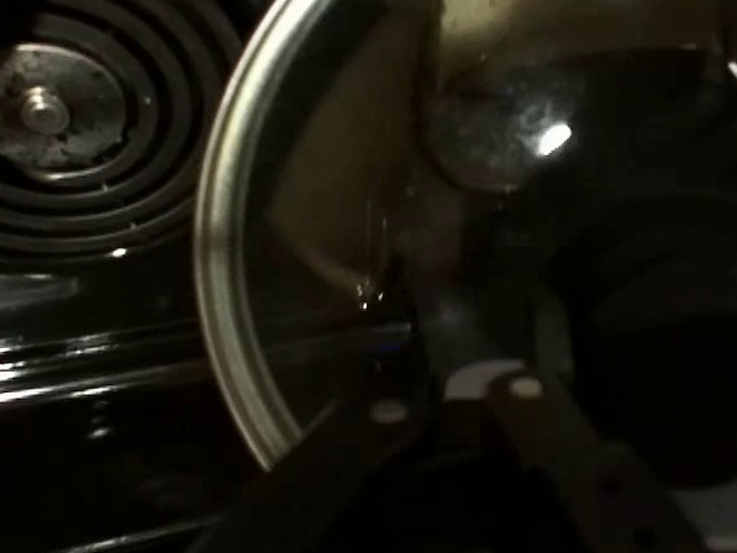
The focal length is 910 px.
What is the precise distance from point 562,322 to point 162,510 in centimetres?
33.9

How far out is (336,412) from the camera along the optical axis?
122 millimetres

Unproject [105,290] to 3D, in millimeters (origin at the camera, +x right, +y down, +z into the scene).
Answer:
(-116, 6, 437)

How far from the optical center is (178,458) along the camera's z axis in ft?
1.515

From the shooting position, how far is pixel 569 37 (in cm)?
17.9

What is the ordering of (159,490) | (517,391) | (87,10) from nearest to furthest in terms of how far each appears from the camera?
1. (517,391)
2. (87,10)
3. (159,490)

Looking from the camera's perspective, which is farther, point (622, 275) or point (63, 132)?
point (63, 132)

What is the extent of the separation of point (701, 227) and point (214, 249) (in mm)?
96

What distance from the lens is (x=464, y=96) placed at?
0.607 ft

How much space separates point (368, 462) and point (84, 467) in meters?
0.372

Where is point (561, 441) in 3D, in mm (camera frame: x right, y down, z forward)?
(24, 20, 109)

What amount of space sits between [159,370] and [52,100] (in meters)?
0.161

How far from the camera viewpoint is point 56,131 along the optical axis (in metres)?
0.359

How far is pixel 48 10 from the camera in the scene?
1.077 ft

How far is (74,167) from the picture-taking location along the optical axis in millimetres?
375

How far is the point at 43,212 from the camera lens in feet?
1.283

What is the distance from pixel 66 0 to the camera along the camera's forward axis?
32.6 cm

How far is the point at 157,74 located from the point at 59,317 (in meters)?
0.143

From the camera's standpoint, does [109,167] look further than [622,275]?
Yes

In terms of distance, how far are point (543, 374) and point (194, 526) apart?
341mm

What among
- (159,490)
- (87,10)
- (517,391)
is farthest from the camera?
(159,490)

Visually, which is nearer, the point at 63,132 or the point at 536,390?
the point at 536,390

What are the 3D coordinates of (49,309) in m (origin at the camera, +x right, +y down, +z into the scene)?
(-0.140, 0.014, 0.438)
